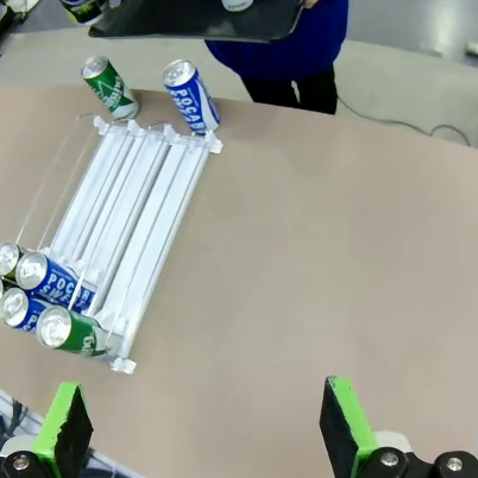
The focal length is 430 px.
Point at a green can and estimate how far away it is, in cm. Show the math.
Pixel: (67, 331)
Opposite edges: (69, 351), (77, 313)
Apparent size = sqrt((77 - 69)^2 + (351 - 313)^2) = 39 px
Real size ≈ 4.7 cm
Depth = focal length * real size / apparent size = 430 * 4.7 / 39 = 51.8 cm
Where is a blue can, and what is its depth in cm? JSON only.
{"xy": [19, 310], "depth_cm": 51.2}
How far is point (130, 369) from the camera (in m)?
0.589
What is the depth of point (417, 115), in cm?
156.8
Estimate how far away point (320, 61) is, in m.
0.969
